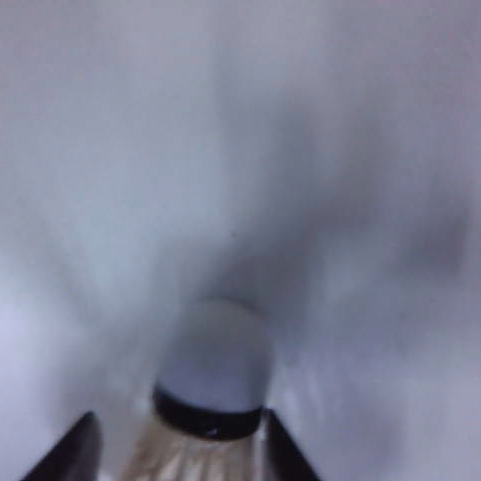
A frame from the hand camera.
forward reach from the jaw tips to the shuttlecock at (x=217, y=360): 0.7 in.
